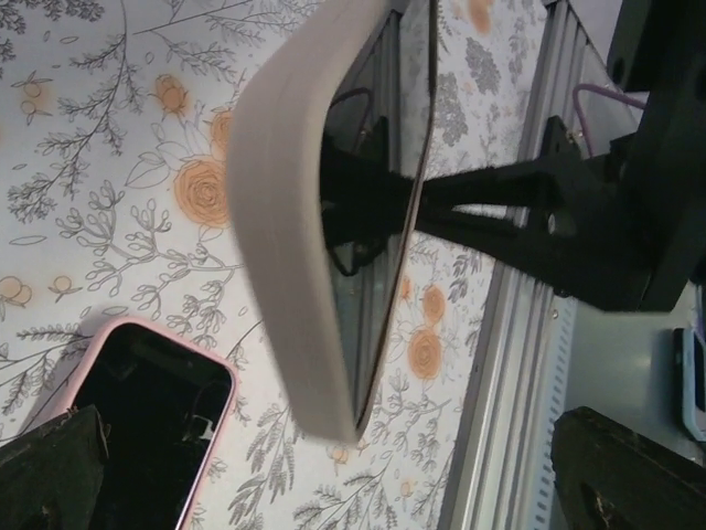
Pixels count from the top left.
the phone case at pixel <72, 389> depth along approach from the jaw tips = 8.8 cm
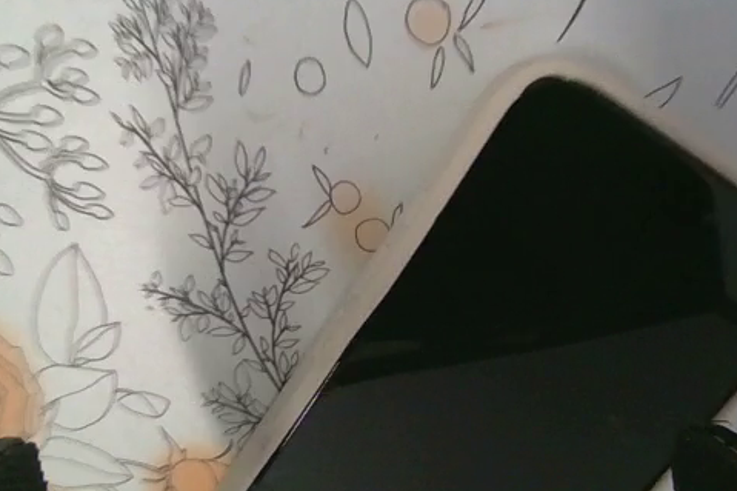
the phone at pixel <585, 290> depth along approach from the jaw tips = 4.1 cm
